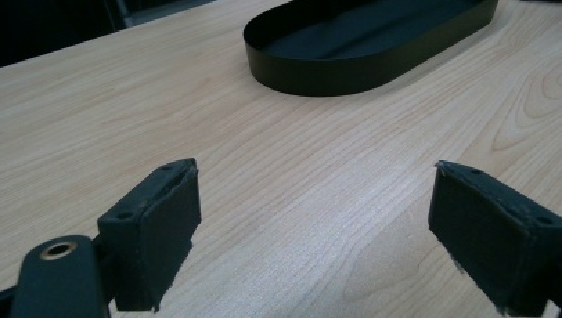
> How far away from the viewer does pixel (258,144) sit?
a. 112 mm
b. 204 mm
b.
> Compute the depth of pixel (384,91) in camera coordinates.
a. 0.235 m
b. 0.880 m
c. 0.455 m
a.
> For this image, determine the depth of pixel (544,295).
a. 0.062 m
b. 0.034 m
a.
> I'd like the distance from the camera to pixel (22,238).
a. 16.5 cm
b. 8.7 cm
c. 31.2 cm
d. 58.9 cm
a.
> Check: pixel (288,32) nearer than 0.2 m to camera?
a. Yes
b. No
b.
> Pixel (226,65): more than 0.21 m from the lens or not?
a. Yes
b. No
a.
